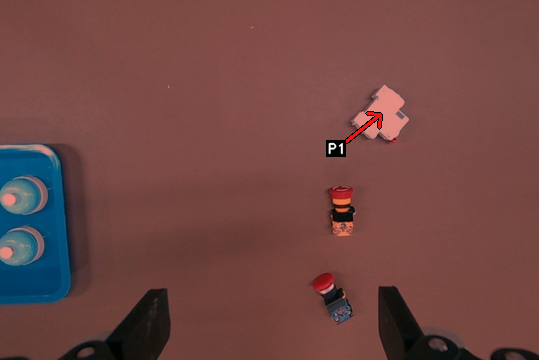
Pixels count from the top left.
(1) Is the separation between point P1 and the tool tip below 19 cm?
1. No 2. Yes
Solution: 1.
